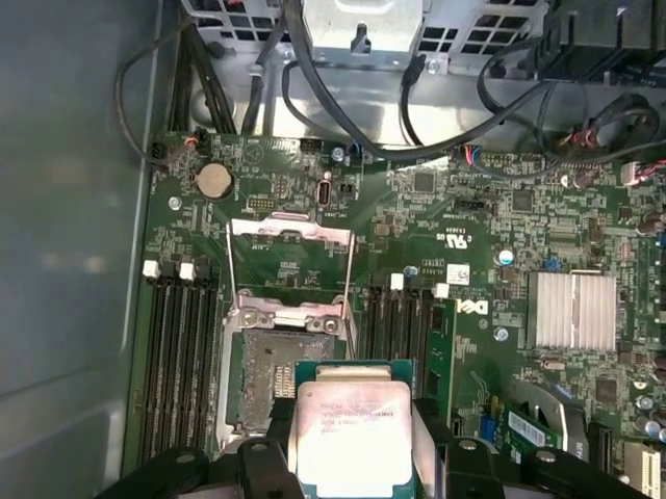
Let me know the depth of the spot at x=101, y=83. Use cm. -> Approx. 19.3cm
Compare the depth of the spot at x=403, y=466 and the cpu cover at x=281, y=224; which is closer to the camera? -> The spot at x=403, y=466
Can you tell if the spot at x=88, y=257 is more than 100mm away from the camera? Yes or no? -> Yes
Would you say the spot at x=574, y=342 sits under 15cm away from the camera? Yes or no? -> No
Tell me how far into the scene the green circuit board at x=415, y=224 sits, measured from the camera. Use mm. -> Approx. 241mm
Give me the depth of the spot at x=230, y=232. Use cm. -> Approx. 24.0cm
